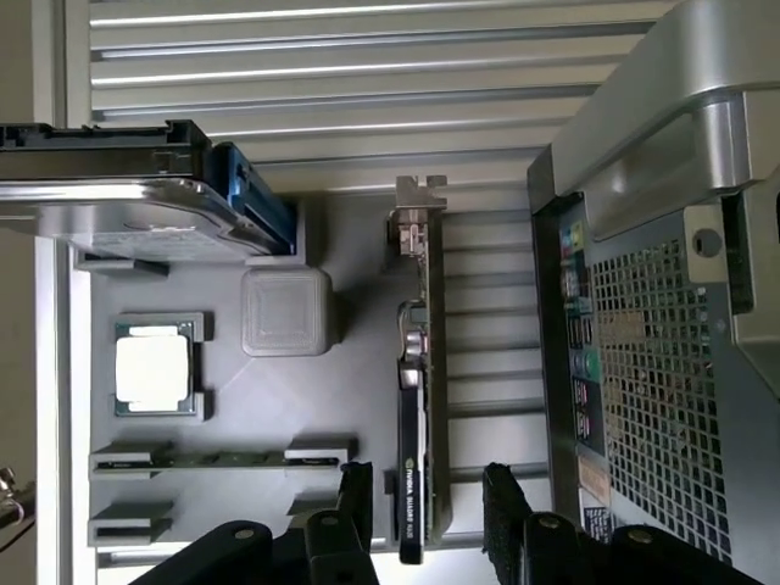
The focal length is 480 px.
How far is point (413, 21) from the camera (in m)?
0.313
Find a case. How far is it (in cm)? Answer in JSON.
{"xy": [658, 329], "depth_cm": 18.6}
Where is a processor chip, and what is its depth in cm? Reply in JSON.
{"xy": [151, 368], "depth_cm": 27.7}
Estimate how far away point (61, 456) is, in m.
0.296
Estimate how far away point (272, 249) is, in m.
0.255
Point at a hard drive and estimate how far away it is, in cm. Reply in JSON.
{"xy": [116, 200], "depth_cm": 15.5}
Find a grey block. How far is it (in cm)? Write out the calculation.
Pixel: (287, 311)
Endpoints: (242, 313), (334, 311)
Apparent span = √((334 − 242)² + (313 − 311)²) = 92 px
Real span ≈ 3.0 cm
Distance = focal length × real span / apparent span = 480 × 3.0 / 92 = 15.7 cm
